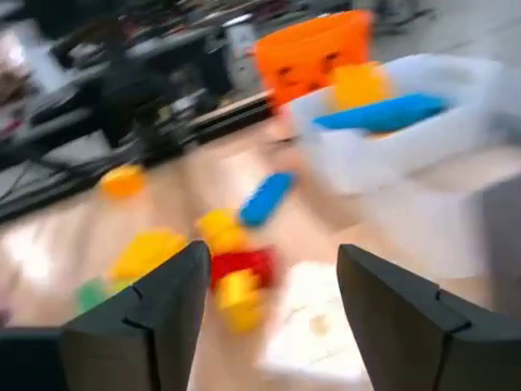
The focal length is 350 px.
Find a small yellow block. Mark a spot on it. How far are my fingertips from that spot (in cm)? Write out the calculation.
Where the fingertips would meet: at (274, 257), depth ≈ 10.9 cm
Small yellow block: at (241, 305), depth ≈ 26.3 cm
Forward = object depth − fingertip depth = 26.3 − 10.9 = 15.4 cm
Right of the fingertips ≈ -0.9 cm
Down from the fingertips ≈ 6.2 cm
Straight-line distance = √(forward² + right² + down²) = √(15.4² + (-0.9)² + 6.2²) = 16.6 cm
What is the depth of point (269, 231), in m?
0.374
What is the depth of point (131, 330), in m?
0.057
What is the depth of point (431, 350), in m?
0.062
